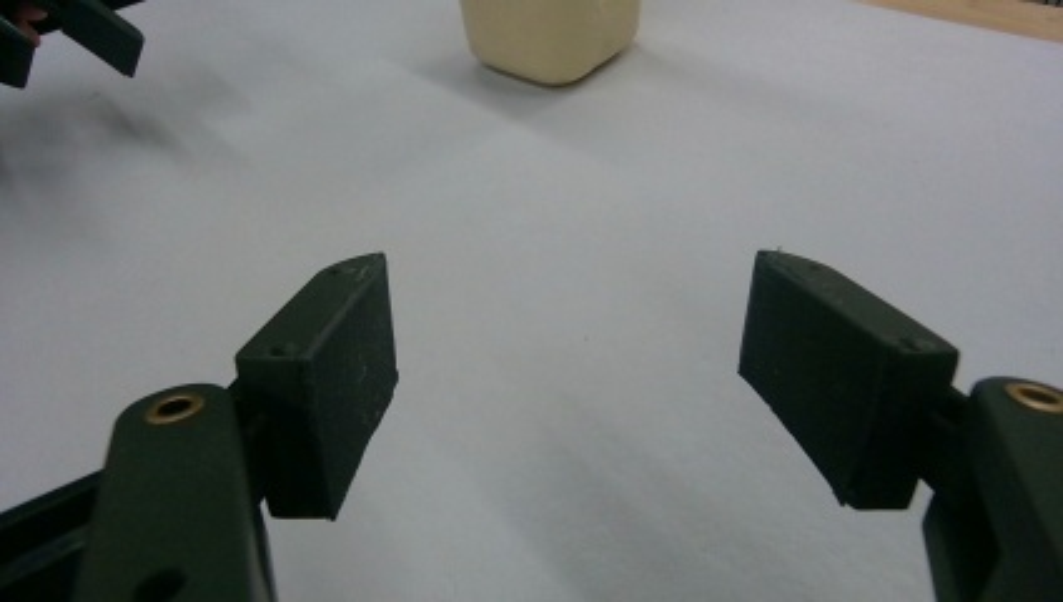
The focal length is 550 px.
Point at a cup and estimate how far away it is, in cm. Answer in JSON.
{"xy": [552, 38], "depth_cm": 27.9}
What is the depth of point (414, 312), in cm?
20.9
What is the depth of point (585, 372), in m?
0.184
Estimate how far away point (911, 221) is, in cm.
21.4
